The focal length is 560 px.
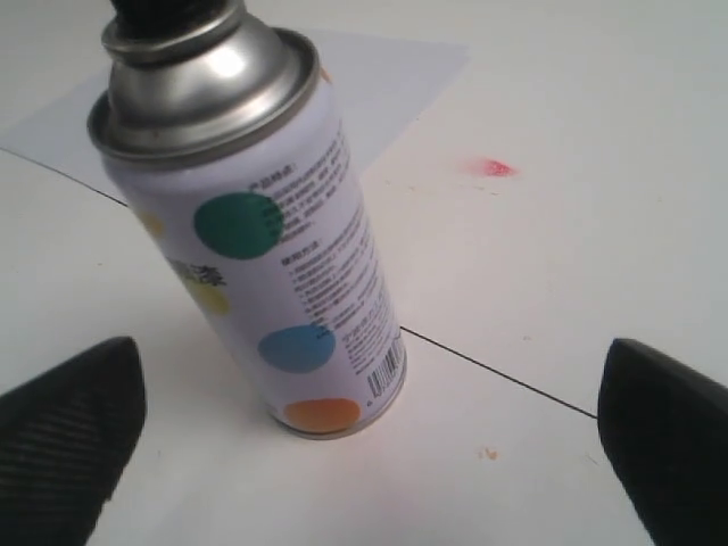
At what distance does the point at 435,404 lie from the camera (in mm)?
215

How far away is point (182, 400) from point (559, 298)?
0.165 metres

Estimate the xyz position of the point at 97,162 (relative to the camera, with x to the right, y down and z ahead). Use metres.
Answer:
(-0.180, -0.060, 0.382)

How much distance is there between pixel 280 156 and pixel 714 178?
23.2 cm

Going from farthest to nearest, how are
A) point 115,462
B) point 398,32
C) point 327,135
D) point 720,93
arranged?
point 398,32, point 720,93, point 327,135, point 115,462

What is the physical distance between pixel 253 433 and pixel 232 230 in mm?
119

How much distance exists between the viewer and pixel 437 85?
366mm

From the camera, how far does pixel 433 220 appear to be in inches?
11.14

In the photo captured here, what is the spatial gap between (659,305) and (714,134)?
4.58 inches

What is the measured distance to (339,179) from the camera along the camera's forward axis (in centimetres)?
14.4

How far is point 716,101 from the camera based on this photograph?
0.303m

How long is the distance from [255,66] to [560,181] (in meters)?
0.202

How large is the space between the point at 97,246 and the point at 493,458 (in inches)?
9.62

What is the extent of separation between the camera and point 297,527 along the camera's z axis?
19.5 centimetres

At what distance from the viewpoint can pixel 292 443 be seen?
0.216 m

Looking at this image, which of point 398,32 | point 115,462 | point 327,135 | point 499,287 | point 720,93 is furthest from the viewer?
point 398,32

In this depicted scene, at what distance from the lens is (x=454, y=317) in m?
0.241

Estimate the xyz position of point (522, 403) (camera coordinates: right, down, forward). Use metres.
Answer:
(0.059, 0.057, 0.210)

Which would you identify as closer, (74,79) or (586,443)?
(586,443)

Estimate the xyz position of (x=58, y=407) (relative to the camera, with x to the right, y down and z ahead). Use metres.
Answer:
(-0.043, 0.022, 0.080)

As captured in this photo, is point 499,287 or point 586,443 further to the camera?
point 499,287

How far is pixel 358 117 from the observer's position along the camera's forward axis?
0.358 m

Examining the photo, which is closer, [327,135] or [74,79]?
[327,135]
